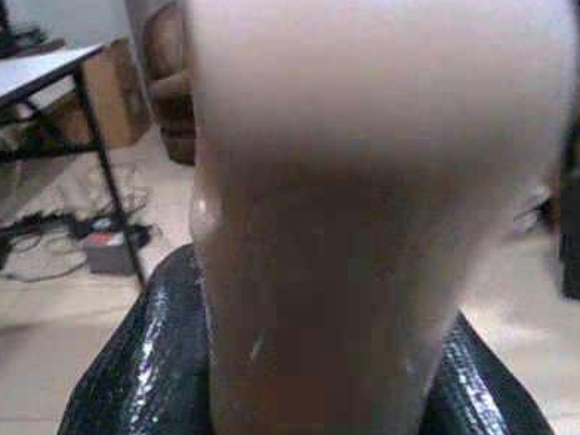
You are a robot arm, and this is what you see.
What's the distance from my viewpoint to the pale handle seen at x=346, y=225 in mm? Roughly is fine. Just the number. 63
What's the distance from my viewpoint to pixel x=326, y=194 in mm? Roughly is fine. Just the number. 61
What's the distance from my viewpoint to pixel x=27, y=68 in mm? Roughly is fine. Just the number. 1138
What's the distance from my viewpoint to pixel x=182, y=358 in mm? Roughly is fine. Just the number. 63
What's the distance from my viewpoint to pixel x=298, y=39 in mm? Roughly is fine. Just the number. 56
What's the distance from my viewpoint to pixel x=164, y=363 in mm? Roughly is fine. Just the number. 63
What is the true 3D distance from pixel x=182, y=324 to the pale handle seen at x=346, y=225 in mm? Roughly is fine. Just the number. 21
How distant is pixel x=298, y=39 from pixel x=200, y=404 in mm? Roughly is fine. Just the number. 36
